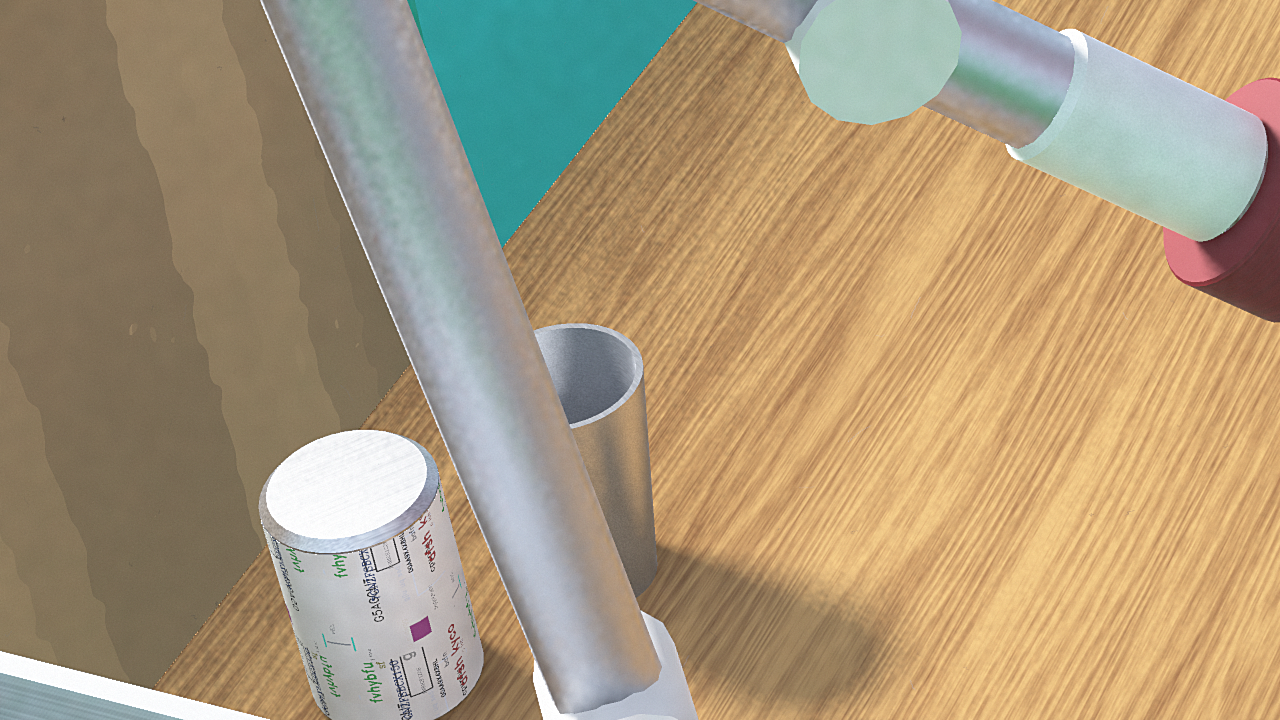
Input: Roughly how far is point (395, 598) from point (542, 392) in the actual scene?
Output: about 0.9 ft
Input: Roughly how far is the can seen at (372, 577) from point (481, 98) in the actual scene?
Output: about 2.7 ft
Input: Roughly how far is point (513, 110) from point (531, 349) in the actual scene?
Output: about 3.6 ft
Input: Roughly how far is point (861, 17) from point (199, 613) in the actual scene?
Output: about 3.4 ft
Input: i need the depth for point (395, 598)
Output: about 4.4 ft
